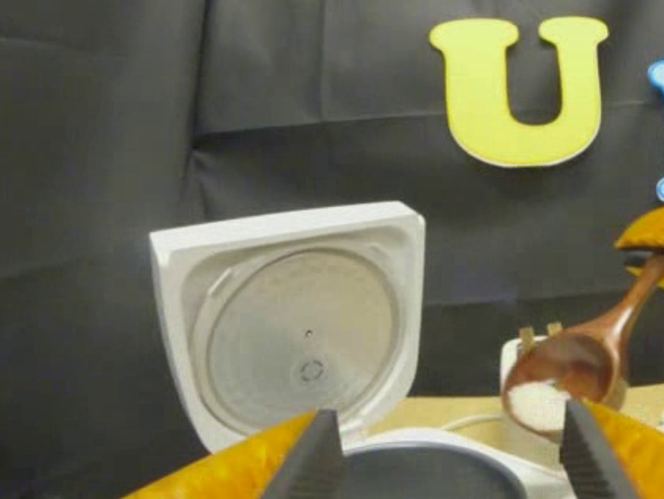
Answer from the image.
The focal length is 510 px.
How far from the camera would you say the spot at pixel x=592, y=275 is?
a. 89.3 centimetres
b. 61.8 centimetres
Answer: a.
Estimate, in the real 3D scene, the distance from the spot at pixel x=68, y=321 to the spot at pixel x=538, y=226.
a. 89.2 centimetres
b. 57.6 centimetres
Answer: a.
Which of the two, the spot at pixel x=538, y=226 or the spot at pixel x=55, y=70, is further from the camera?
a. the spot at pixel x=55, y=70
b. the spot at pixel x=538, y=226
Answer: b.
What is the depth value of the spot at pixel x=68, y=321?
a. 558.1 centimetres
b. 151.2 centimetres
c. 78.7 centimetres
d. 290.5 centimetres
Answer: c.
For this image, is the spot at pixel x=193, y=179 less than 200 centimetres away from the camera?
a. Yes
b. No
Answer: a.
Please compute the straight-line distance between the spot at pixel x=245, y=319 and the spot at pixel x=592, y=275.
a. 306.1 centimetres
b. 151.2 centimetres
c. 74.7 centimetres
Answer: c.
Compute the depth of the spot at pixel x=245, y=319 in camera coordinates.
a. 42.3 centimetres
b. 16.3 centimetres
c. 26.3 centimetres
Answer: a.
The spot at pixel x=306, y=354 is less than 100 centimetres from camera, true?
a. No
b. Yes
Answer: b.
